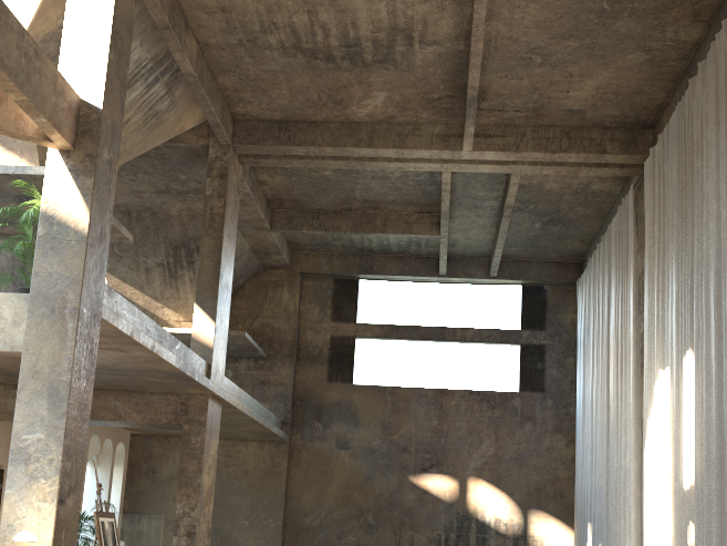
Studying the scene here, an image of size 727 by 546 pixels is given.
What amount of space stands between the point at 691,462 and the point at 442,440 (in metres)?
13.4

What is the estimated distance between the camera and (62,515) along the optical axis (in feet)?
34.8

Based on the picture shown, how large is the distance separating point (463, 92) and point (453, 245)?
9.35 metres

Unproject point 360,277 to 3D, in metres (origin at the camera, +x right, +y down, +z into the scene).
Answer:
(-0.10, 0.15, 28.31)

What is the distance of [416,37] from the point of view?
1601 centimetres

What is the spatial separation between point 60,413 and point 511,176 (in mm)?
11962

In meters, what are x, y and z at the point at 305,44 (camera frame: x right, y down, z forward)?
(-0.96, -3.76, 16.45)

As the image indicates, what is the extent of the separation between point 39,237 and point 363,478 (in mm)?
17072

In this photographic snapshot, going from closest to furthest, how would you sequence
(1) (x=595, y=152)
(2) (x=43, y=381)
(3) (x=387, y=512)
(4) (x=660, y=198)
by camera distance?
(2) (x=43, y=381), (4) (x=660, y=198), (1) (x=595, y=152), (3) (x=387, y=512)

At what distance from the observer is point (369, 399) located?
27360 millimetres

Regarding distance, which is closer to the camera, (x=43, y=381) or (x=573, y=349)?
(x=43, y=381)

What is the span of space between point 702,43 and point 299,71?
667 cm

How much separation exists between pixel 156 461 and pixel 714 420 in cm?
1782

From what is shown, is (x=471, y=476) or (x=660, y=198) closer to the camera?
(x=660, y=198)

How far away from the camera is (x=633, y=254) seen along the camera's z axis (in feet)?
63.6

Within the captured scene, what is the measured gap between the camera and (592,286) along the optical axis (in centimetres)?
2413

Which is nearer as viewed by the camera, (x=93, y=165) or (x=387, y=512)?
(x=93, y=165)

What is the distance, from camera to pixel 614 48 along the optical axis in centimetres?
1599

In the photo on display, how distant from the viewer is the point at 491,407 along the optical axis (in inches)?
1066

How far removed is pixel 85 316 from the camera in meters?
11.2

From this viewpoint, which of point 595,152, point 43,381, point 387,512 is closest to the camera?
point 43,381

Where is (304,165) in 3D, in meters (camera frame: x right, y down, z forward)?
(-1.21, -2.19, 20.20)

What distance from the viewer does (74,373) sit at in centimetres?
1090
